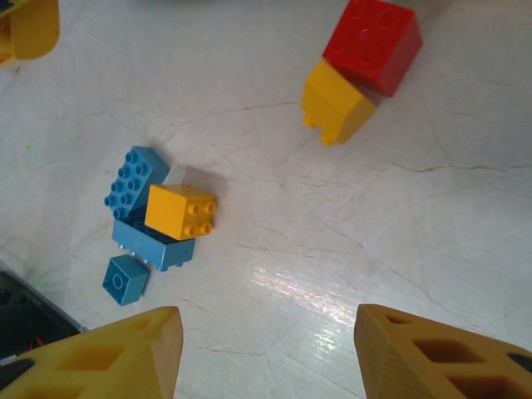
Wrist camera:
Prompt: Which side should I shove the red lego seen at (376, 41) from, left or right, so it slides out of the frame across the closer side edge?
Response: left

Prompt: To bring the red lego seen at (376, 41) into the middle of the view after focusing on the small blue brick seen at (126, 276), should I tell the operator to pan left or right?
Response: right

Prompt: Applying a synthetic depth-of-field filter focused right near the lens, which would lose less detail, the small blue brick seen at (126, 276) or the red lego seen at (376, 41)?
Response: the red lego

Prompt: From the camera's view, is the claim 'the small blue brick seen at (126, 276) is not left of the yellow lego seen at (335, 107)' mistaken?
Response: yes

